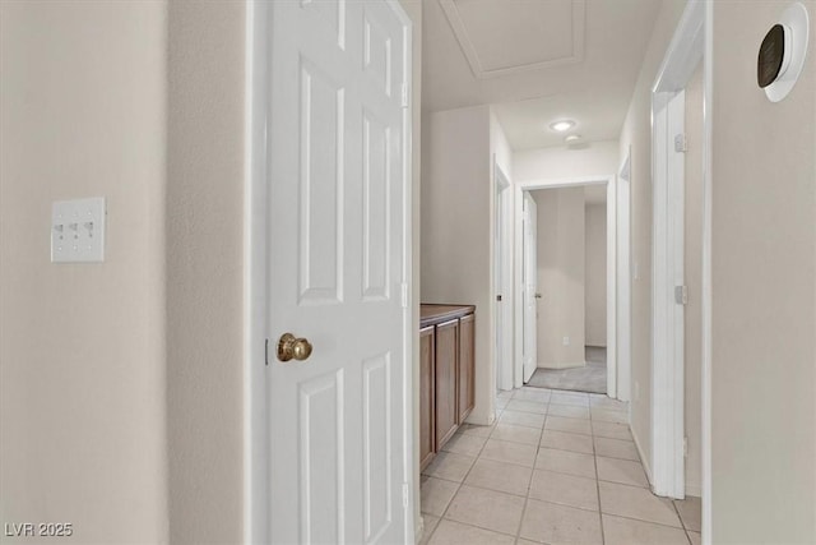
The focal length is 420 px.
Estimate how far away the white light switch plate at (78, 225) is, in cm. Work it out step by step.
Endpoints: (78, 198), (78, 262)
True span ≈ 11.2 cm
Apparent span = 262 − 198 = 64 px
Distance = focal length × true span / apparent span = 420 × 11.2 / 64 = 73.5 cm
